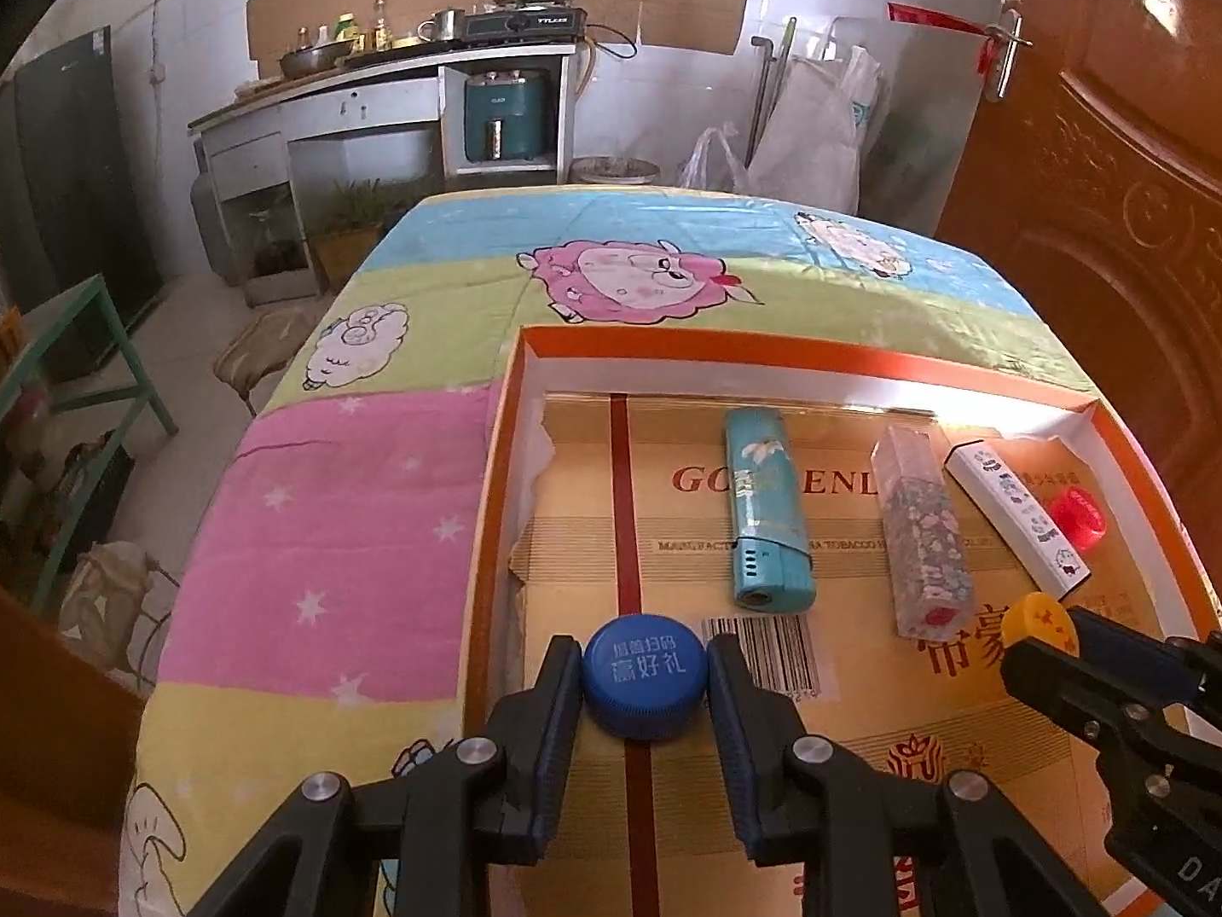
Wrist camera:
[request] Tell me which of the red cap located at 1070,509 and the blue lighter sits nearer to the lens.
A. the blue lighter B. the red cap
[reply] A
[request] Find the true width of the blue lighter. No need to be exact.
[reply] 2 centimetres
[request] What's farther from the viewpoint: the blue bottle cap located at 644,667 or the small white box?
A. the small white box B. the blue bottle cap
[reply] A
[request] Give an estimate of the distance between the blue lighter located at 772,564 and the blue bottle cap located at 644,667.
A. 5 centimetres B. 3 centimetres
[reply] A
